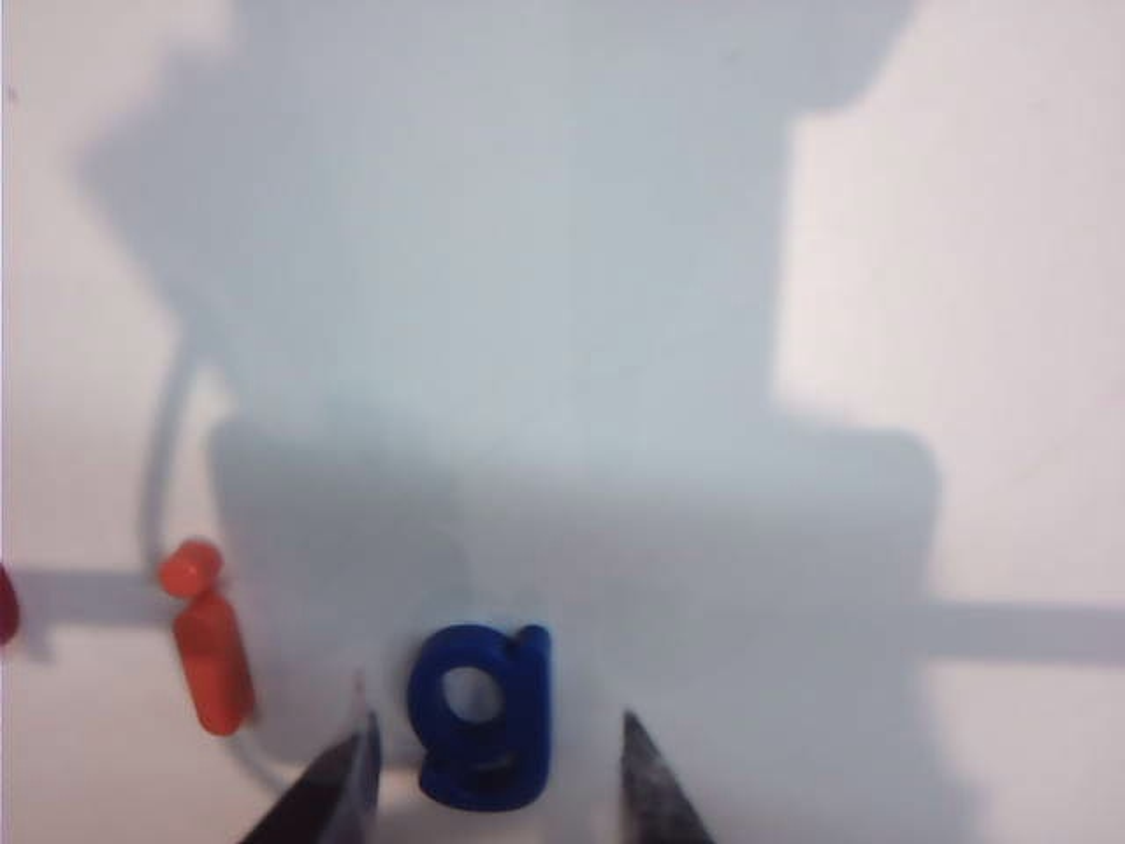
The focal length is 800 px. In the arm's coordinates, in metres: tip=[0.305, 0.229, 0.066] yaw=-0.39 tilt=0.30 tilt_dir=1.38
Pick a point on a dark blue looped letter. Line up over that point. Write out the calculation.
Dark blue looped letter: pixel (486, 765)
Going straight down, the gripper lands at: (530, 607)
Gap right in the image ≈ -0.008 m
Gap up in the image ≈ -0.029 m
Image right, in the arm's axes = (cos(yaw), sin(yaw)) = (cos(-0.39), sin(-0.39)) = (0.925, -0.380)
Image up, in the arm's axes = (-sin(yaw), cos(yaw)) = (0.380, 0.925)
Move = gap right * image right + gap up * image up = -0.008 * (0.925, -0.380) + (-0.029) * (0.380, 0.925) = (-0.018, -0.024) m
Goal = tip + move = (0.305, 0.229) + (-0.018, -0.024) = (0.287, 0.205) m
Length of the move = sqrt((-0.018)^2 + (-0.024)^2) = 0.030 m
Lined up before moving (within 0.02 m)? 0.030 >= 0.02, so no
